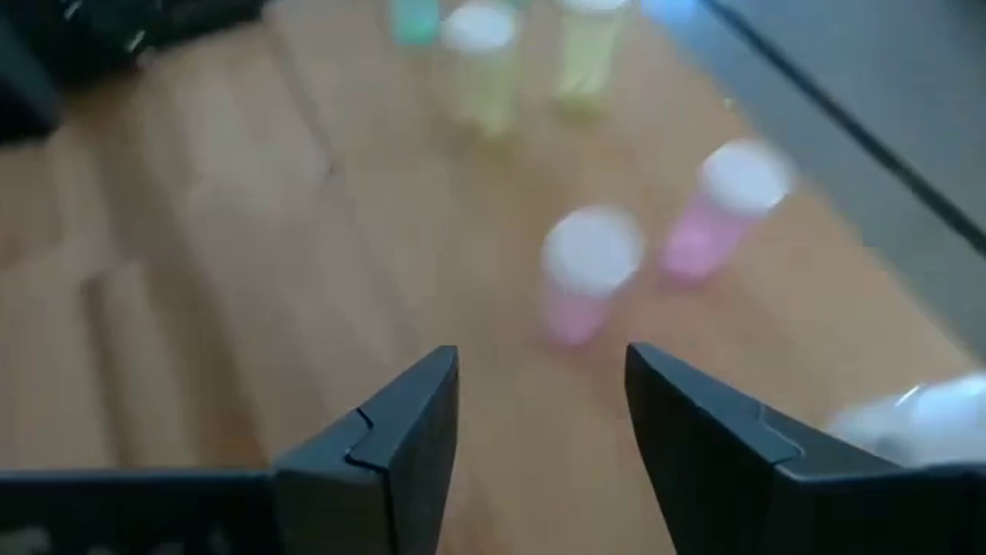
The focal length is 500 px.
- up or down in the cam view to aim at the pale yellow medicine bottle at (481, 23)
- up
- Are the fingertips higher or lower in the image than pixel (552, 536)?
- higher
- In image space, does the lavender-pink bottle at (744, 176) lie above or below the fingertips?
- above
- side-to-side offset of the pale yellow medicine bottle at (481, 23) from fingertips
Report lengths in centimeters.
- left 1.9 centimeters
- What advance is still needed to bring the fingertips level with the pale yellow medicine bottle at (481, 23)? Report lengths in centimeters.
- approximately 12.0 centimeters
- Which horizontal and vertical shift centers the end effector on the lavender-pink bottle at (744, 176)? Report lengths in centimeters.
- right 6.8 centimeters; up 3.0 centimeters
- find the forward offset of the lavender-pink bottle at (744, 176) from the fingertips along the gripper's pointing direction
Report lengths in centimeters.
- approximately 6.8 centimeters
